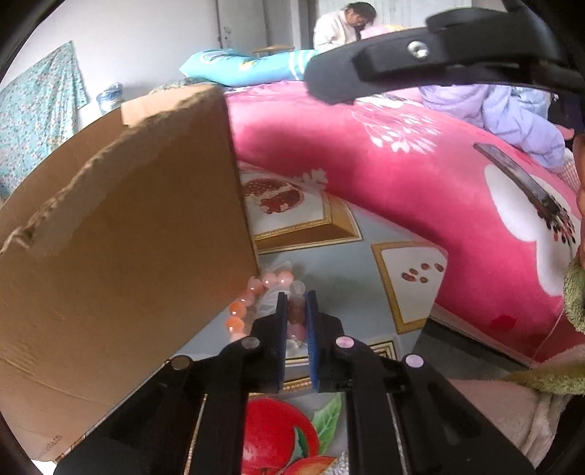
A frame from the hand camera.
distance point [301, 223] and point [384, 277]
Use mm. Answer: About 77 mm, straight-line.
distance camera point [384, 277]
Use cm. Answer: Point [384, 277] sits about 14.3 cm away.
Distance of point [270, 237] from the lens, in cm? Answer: Estimated at 16.9 cm.
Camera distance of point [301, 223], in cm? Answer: Looks like 17.8 cm.
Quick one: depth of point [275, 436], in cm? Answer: About 7.9 cm.
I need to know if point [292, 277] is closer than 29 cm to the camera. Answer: yes
